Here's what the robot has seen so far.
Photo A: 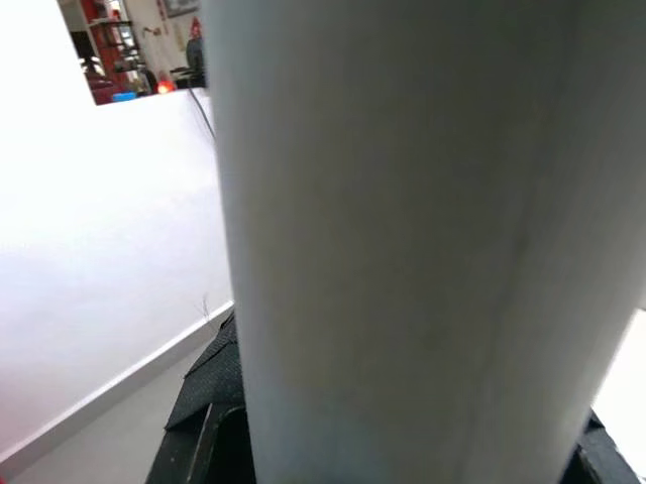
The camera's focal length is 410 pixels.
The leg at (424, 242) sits 5 cm from the camera.
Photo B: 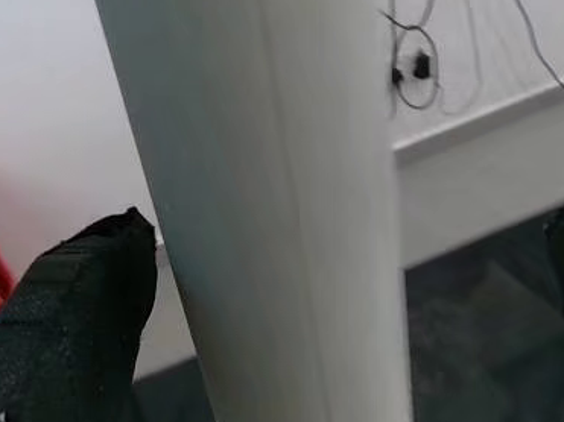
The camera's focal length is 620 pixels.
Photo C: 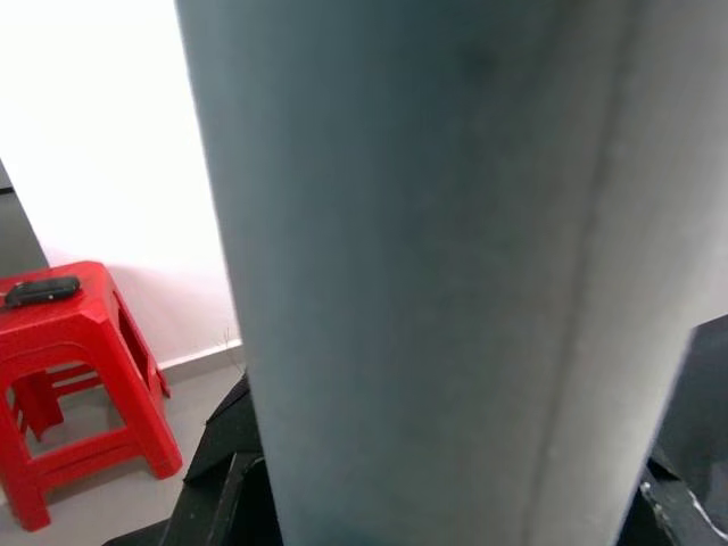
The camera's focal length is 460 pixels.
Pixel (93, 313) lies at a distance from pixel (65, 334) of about 6 cm.
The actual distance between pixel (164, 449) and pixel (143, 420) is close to 11 cm.
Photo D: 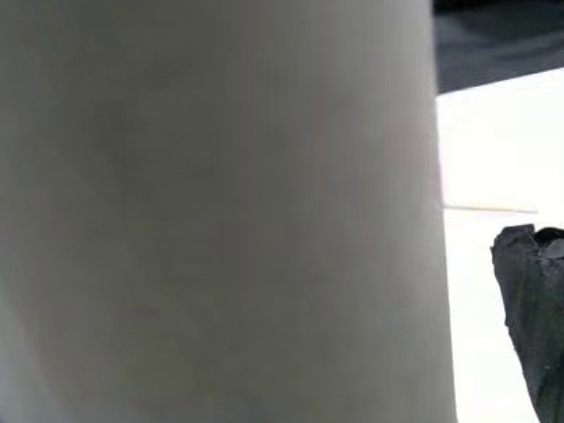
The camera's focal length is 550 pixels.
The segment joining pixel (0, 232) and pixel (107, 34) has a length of 2 cm.
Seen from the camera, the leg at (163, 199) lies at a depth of 5 cm.
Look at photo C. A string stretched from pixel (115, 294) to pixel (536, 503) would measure 112 cm.
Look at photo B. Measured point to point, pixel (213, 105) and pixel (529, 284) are 24 cm apart.
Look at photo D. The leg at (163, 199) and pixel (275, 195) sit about 1 cm from each other.
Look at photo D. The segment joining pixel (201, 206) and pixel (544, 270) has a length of 6 cm.
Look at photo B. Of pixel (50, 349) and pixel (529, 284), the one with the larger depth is pixel (529, 284).
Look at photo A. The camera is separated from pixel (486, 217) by 4 cm.
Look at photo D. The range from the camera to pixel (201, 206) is 5 cm.
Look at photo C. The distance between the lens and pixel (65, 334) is 86 cm.
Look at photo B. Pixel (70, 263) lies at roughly 8 cm from the camera.
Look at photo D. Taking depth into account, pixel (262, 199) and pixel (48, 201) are 2 cm apart.
